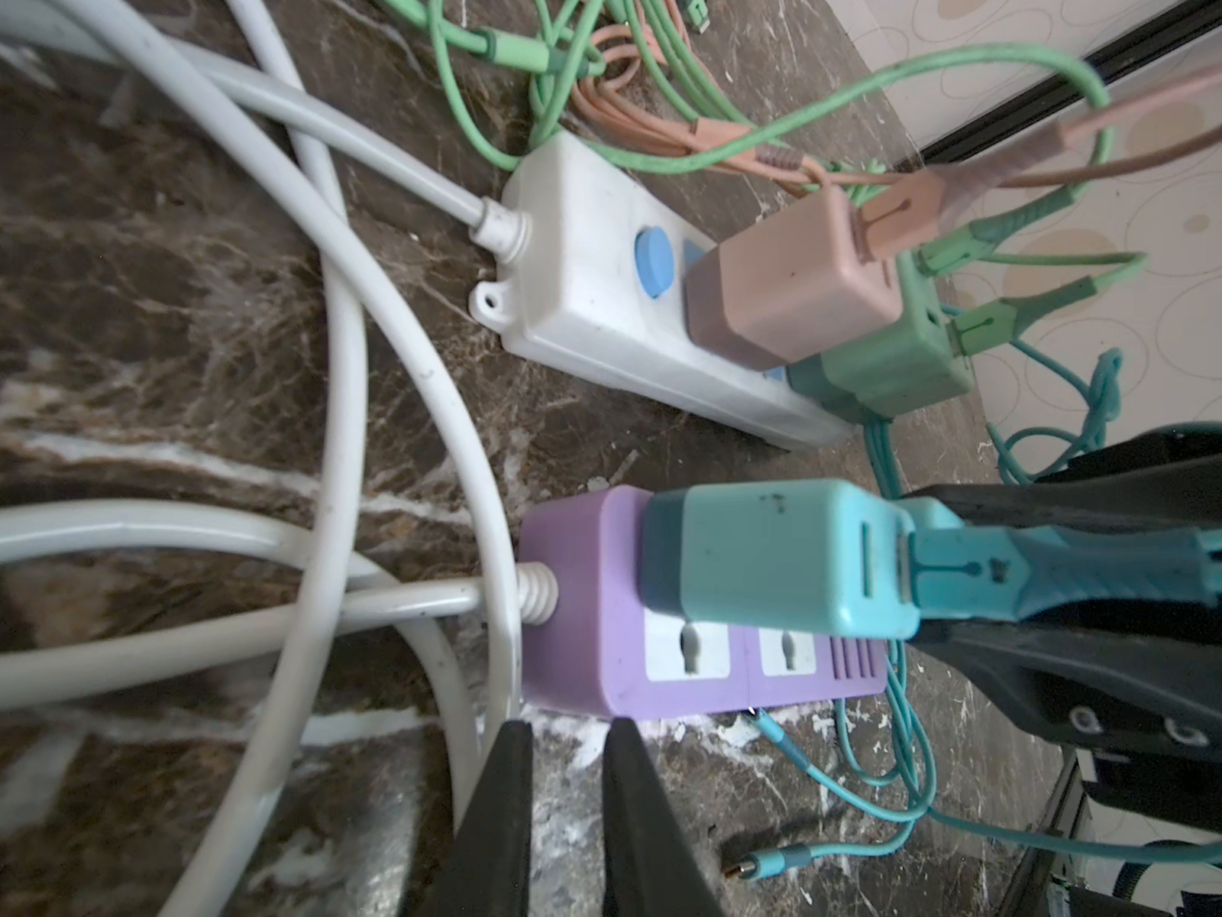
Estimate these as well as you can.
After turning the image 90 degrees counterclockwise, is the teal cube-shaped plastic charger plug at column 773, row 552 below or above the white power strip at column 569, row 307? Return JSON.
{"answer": "above"}

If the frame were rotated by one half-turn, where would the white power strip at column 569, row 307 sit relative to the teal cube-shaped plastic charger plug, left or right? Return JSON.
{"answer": "right"}

